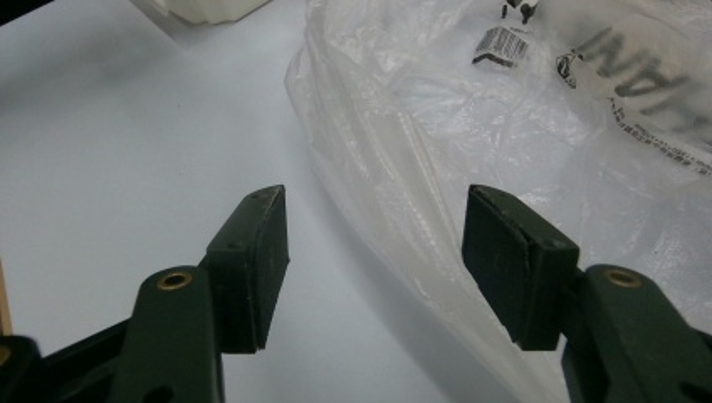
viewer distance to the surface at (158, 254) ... 0.210 meters.
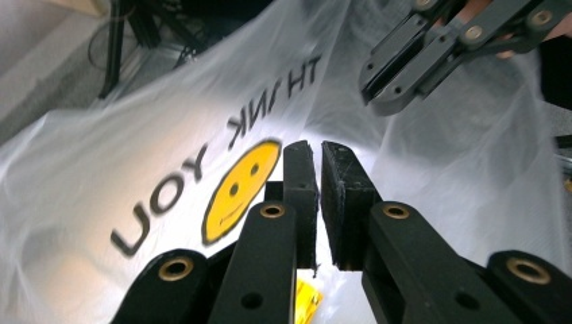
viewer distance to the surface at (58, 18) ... 1.496 meters.
